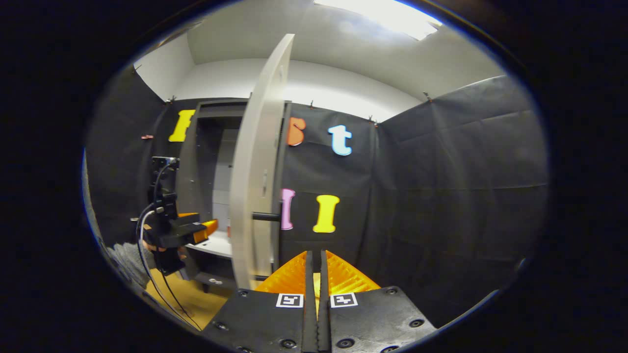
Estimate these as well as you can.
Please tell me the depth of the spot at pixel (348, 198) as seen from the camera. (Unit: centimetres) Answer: It's about 115.5 cm away.
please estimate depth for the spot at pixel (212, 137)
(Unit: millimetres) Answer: Its depth is about 619 mm.
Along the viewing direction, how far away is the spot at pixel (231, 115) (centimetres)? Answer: 48.1 cm or so.
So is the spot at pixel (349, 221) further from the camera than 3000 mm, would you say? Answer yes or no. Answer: No.
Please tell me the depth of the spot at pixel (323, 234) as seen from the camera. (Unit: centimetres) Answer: 109.1 cm from the camera.
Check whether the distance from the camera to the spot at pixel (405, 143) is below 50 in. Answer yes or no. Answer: Yes.
